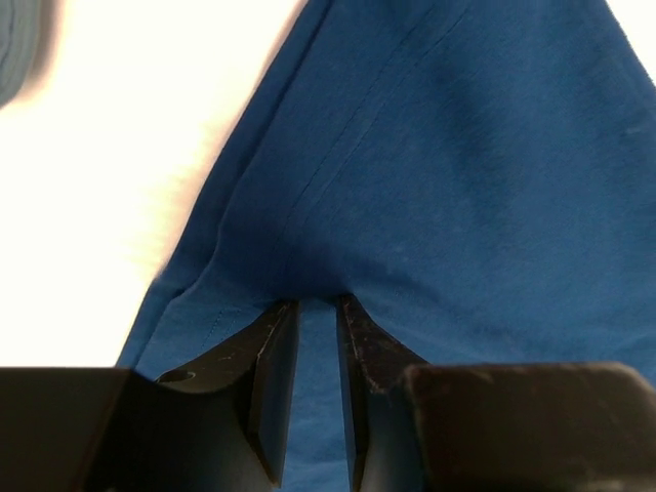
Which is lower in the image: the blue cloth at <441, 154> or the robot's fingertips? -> The robot's fingertips are lower in the image.
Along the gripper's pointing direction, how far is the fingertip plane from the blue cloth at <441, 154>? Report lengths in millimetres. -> Close to 16 millimetres.
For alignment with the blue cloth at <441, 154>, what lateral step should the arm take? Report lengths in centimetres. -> 3.9 centimetres to the right, roughly.
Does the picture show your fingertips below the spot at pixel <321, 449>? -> No.
